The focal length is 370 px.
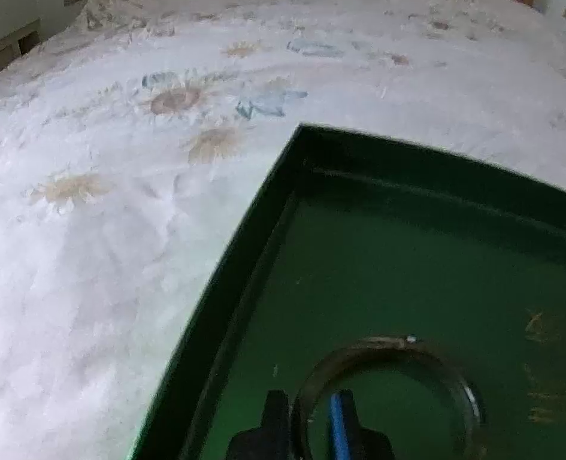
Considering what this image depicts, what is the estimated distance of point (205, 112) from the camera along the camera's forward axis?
1.042ft

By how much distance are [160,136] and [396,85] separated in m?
0.246

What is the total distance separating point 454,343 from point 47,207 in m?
0.273

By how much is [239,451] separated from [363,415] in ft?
0.198

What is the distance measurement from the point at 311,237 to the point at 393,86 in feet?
0.832

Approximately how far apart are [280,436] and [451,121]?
0.309 m

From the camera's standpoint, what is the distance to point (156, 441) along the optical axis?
0.325ft

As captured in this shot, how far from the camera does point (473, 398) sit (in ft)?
0.393

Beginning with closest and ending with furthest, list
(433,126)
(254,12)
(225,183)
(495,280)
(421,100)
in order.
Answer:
(495,280) < (225,183) < (433,126) < (421,100) < (254,12)

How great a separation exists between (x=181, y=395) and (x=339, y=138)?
16.6 cm

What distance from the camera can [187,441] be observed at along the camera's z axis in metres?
0.116

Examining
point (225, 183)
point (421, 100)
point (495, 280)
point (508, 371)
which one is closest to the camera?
point (508, 371)

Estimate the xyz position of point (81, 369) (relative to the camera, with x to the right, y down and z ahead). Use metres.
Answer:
(-0.093, 0.058, 0.140)

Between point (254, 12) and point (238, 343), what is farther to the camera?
point (254, 12)

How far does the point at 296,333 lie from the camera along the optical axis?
0.504 feet

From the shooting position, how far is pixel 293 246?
0.191 meters

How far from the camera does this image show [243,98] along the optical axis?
336mm

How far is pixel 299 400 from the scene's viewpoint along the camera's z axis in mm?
124

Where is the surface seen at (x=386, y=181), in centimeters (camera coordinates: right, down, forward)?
(6.4, -3.2, 22.5)

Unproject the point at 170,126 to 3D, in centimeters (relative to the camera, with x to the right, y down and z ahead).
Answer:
(-9.6, -9.3, 30.1)

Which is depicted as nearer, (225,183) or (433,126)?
(225,183)

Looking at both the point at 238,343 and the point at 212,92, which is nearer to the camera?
the point at 238,343

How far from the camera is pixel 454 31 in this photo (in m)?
0.713
